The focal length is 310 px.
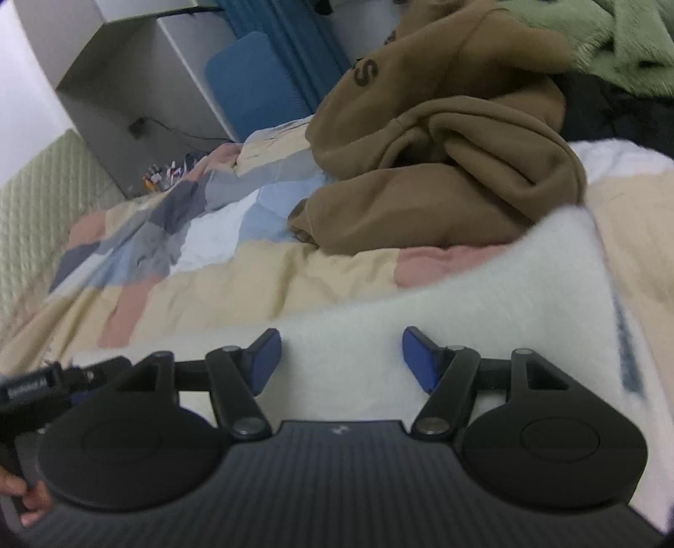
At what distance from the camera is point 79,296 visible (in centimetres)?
52.4

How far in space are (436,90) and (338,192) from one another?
0.557 feet

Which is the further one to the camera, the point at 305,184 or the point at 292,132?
the point at 292,132

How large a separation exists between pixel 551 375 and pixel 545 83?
35.7 centimetres

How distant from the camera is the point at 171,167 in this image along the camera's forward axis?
4.983 feet

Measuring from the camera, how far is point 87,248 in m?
0.699

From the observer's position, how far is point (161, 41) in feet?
3.447

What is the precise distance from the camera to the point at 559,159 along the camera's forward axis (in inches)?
7.67

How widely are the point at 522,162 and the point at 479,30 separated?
17.3cm

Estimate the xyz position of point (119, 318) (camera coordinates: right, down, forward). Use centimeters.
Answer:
(-41.8, 10.4, 47.0)

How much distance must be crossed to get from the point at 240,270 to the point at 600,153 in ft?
1.390

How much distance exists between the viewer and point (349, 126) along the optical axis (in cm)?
38.1

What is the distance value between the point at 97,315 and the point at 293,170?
0.503 meters

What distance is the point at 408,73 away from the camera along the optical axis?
31.0cm

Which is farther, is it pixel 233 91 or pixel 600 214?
pixel 233 91

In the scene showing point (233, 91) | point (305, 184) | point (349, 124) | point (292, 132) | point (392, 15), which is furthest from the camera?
point (392, 15)

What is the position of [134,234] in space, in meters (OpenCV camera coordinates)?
(-0.552, -0.077, 0.691)

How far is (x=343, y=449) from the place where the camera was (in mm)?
50

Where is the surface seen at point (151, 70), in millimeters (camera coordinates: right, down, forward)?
(-990, -997, 1157)

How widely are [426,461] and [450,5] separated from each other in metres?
0.479

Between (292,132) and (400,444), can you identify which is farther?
(292,132)

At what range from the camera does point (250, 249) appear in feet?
1.154

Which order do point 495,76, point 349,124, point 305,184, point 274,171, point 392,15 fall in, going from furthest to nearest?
1. point 392,15
2. point 274,171
3. point 305,184
4. point 349,124
5. point 495,76
